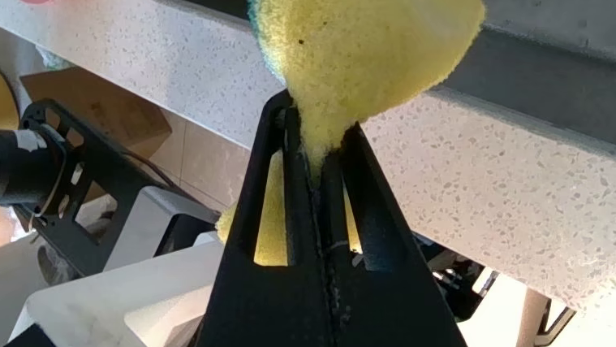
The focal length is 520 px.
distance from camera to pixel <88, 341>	31 cm
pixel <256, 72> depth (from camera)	42 cm
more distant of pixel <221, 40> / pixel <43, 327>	Pixel <221, 40>
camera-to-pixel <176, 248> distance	55 cm
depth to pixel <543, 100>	36 cm
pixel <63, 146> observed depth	60 cm
